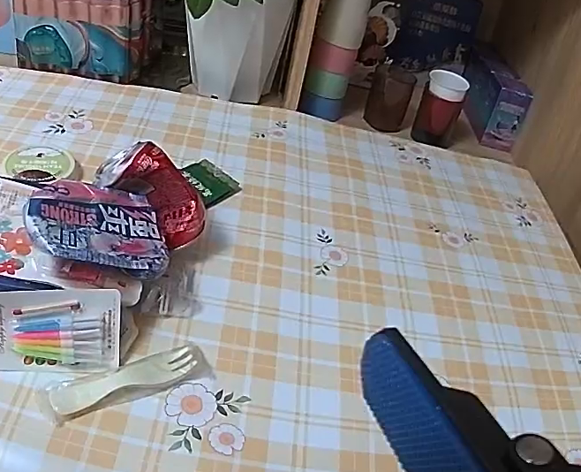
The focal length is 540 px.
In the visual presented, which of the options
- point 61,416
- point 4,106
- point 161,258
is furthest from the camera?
point 4,106

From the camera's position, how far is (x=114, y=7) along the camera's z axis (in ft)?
2.257

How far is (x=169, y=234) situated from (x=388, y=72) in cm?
50.9

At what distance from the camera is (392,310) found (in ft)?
1.735

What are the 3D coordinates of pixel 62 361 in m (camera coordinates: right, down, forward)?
(-0.167, 0.098, 0.377)

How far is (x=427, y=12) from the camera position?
942mm

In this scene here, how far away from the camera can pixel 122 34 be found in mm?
713

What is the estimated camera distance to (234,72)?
773 mm

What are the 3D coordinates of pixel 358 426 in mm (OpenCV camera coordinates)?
(61, 152, 422)

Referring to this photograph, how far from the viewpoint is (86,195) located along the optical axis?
42.8 cm

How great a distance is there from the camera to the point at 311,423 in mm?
413

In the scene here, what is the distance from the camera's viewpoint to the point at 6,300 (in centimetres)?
35.4

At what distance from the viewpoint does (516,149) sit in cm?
89.9

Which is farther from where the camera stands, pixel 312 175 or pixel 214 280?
pixel 312 175

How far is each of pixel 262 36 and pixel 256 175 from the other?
233 millimetres

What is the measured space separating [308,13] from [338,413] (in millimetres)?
506

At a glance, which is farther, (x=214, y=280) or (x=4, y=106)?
(x=4, y=106)

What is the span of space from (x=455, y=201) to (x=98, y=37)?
1.815 ft

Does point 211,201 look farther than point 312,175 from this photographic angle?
No

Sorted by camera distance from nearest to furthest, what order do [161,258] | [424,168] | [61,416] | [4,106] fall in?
[61,416] → [161,258] → [4,106] → [424,168]

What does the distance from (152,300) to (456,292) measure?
1.051ft

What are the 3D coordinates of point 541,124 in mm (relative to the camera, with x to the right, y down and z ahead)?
(426, -168, 822)

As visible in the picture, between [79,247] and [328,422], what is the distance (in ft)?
0.782
